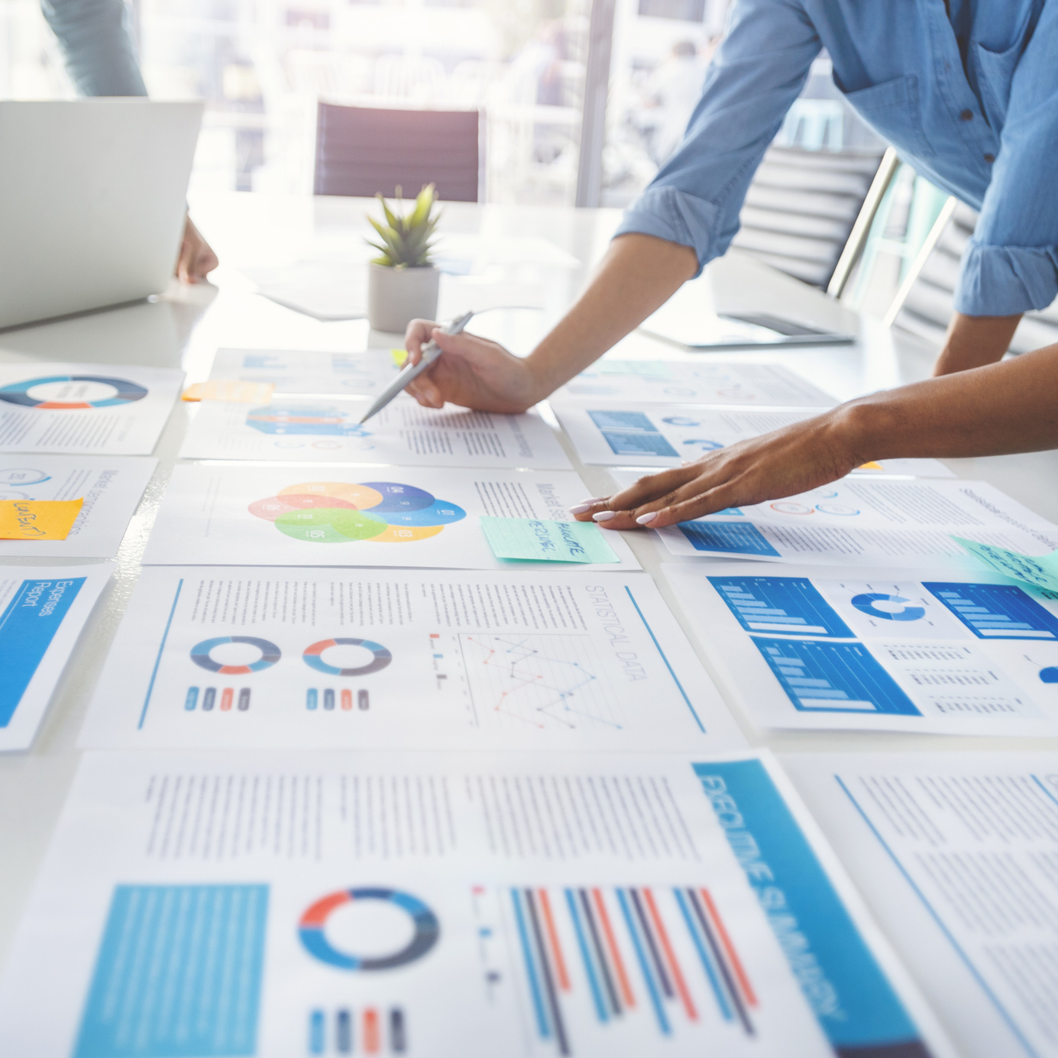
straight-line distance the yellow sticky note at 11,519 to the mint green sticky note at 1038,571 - 0.553 m.
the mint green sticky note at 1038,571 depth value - 0.751 m.
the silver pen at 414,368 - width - 0.010 m.
